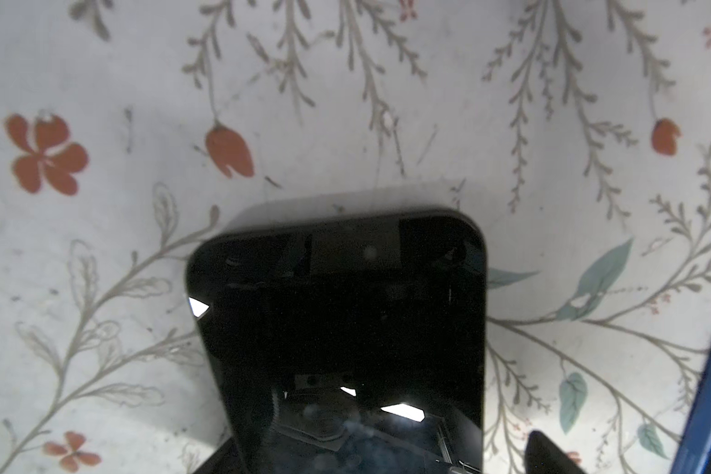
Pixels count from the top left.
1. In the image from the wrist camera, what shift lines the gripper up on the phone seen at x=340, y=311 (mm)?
Move 11 millimetres left and 46 millimetres up.
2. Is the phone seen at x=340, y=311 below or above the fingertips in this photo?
In the photo, the phone seen at x=340, y=311 is above the fingertips.
